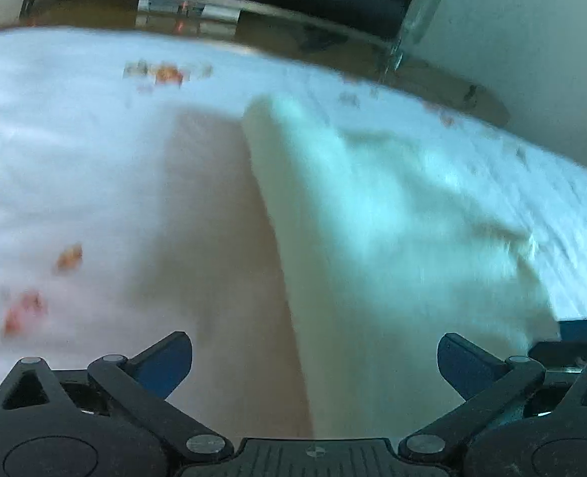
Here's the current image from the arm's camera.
Looking from the camera, how much further away is the spot at pixel x=39, y=136 than the spot at pixel x=11, y=237? By about 6.1 cm.
Is the spot at pixel x=7, y=338 in excess of 5.6 cm from the lens? (Y/N) Y
Find the depth of the spot at pixel x=582, y=4. Somewhere near 85.4 cm.
I'd like to know which is nearer the camera: the spot at pixel x=156, y=174 or the spot at pixel x=94, y=75. The spot at pixel x=156, y=174, I think.
How far back from the lens is the spot at pixel x=459, y=375? The camera is 11.0 cm from the spot at pixel x=459, y=375.
